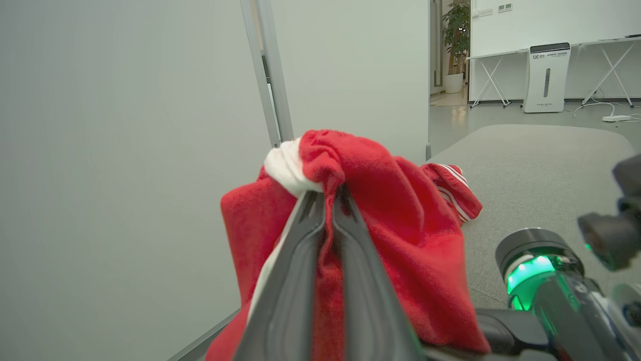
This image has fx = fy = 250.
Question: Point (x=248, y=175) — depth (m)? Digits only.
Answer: 0.658

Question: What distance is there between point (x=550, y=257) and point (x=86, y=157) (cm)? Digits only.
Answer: 62.6

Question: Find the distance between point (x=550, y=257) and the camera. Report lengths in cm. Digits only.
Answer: 12.5

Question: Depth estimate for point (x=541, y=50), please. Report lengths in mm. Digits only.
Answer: 2558

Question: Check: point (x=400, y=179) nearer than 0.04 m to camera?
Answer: no

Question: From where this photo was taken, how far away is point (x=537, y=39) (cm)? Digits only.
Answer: 279.7

